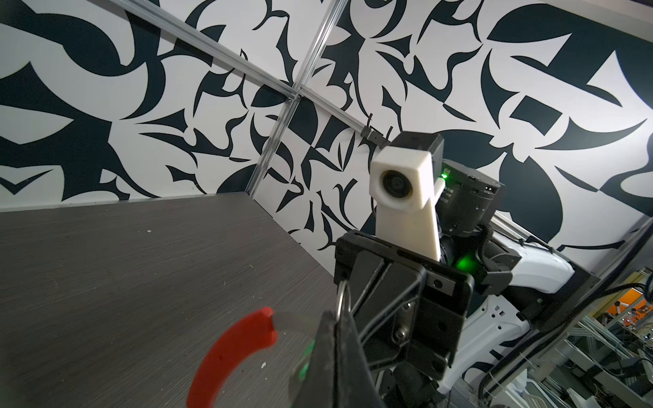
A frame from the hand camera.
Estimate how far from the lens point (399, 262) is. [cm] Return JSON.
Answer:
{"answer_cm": 15.9}
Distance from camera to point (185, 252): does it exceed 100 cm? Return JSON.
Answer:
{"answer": false}
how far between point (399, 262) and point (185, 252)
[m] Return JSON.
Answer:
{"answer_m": 0.565}
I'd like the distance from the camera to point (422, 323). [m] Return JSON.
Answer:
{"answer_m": 0.165}
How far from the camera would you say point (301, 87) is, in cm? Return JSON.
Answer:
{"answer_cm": 85.1}
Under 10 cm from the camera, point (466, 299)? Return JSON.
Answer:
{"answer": false}
